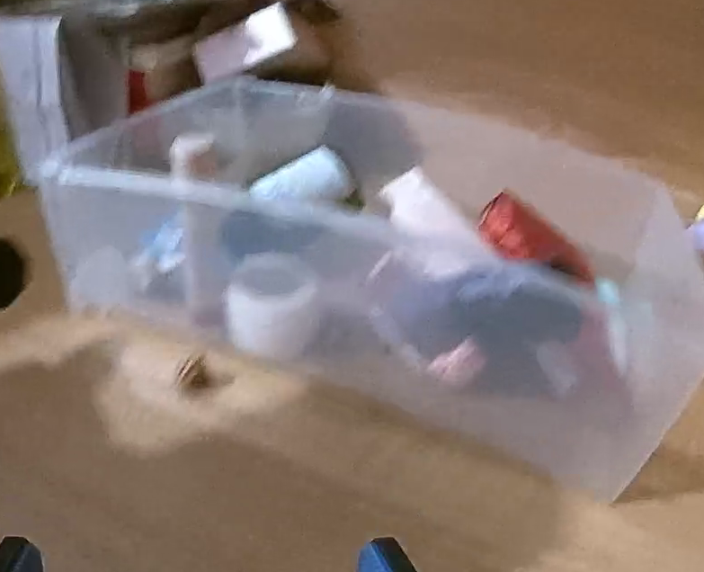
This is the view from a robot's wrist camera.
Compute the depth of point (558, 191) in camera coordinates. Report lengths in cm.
Its depth is about 28.8 cm.
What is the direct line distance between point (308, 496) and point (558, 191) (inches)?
Somewhere around 8.4 in.
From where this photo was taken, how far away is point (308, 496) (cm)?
I'd estimate 17.0 cm.
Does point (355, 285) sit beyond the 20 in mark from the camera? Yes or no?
no
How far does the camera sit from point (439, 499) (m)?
Maybe 0.174 m.
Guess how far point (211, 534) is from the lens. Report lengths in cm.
That's 15.2 cm.
